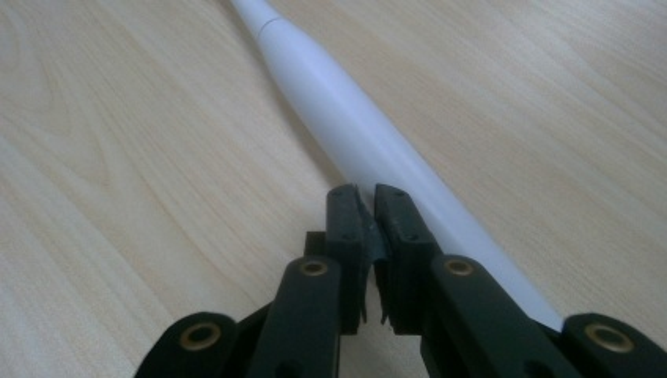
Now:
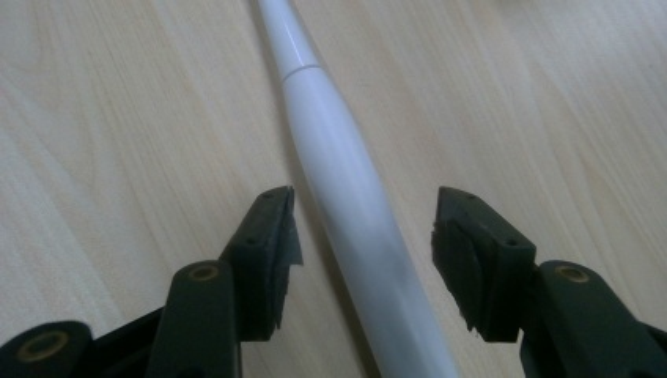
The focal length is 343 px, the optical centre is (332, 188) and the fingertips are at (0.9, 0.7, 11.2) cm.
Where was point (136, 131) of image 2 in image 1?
[137, 131]
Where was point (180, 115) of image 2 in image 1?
[172, 109]
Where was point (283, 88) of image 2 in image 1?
[258, 45]
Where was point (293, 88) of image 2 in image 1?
[266, 41]
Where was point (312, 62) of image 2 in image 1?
[276, 15]
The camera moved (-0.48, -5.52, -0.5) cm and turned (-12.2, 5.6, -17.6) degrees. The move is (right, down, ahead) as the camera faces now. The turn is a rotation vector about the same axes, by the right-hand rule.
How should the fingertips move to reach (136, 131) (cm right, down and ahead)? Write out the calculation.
Same point in image 1: (137, 131)
Lens distortion: small
With the camera's turn undone = (137, 131) rotated by (12.2, -5.6, 17.6) degrees = (114, -26)
Parallax in y = -26 - 131 = -157 px
Pixels from centre = -26 - 188 = -214 px
Depth = (focal length × move down - pixels from centre × move ahead) / parallax = (343 × (-5.52) - (-214) × (-0.5)) / (-157) = (-1893.36 - 107) / (-157) = -2000.36 / (-157) = 12.7 cm
Right of the camera = (x - centre x) × depth / focal length = (136 - 332) × 12.7 / 343 = -7.3 cm
Down from the camera = (y - centre y) × depth / focal length = (131 - 188) × 12.7 / 343 = -2.1 cm
Offset = (right, down, depth) - fingertips = (-7.3, -2.1, 12.7) - (0.9, 0.7, 11.2) = (-8.2, -2.8, 1.5) cm
Between the fingers? no
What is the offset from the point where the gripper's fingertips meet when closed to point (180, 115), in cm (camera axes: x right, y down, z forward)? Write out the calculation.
Same point in image 1: (172, 109)
Lens distortion: small
With the camera's turn undone = (172, 109) rotated by (12.2, -5.6, 17.6) degrees = (161, -38)
Parallax in y = -38 - 115 = -153 px
Pixels from centre = -38 - 188 = -226 px
Depth = (focal length × move down - pixels from centre × move ahead) / parallax = (343 × (-5.52) - (-226) × (-0.5)) / (-153) = (-1893.36 - 113) / (-153) = -2006.36 / (-153) = 13.1 cm
Right of the camera = (x - centre x) × depth / focal length = (180 - 332) × 13.1 / 343 = -5.8 cm
Down from the camera = (y - centre y) × depth / focal length = (115 - 188) × 13.1 / 343 = -2.8 cm
Offset = (right, down, depth) - fingertips = (-5.8, -2.8, 13.1) - (0.9, 0.7, 11.2) = (-6.7, -3.5, 1.9) cm
Between the fingers? no
